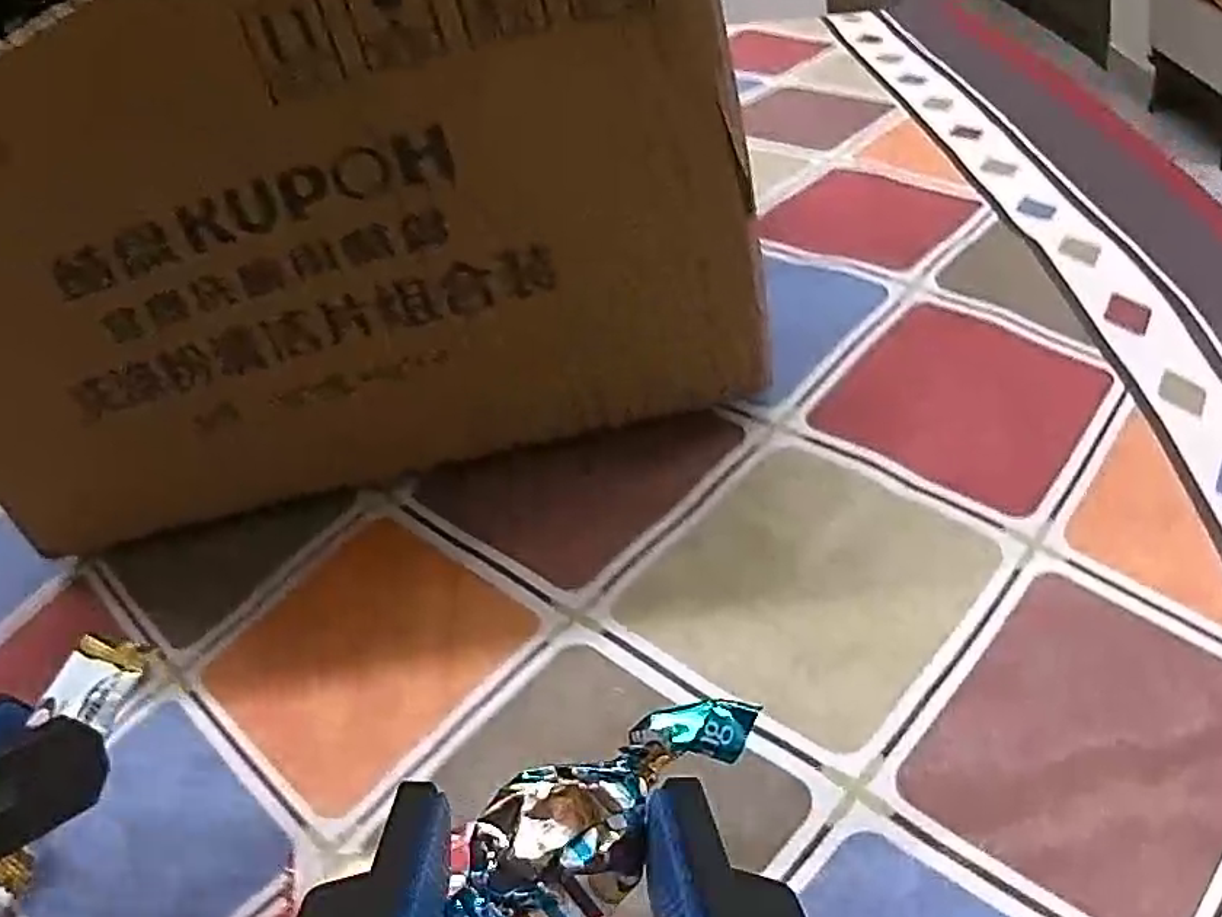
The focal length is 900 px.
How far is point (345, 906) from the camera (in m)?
0.088
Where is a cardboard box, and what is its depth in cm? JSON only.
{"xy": [384, 181], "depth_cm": 17.7}
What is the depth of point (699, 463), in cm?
22.5
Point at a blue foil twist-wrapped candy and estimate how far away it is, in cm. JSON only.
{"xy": [562, 831], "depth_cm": 11.2}
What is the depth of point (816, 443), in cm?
22.0
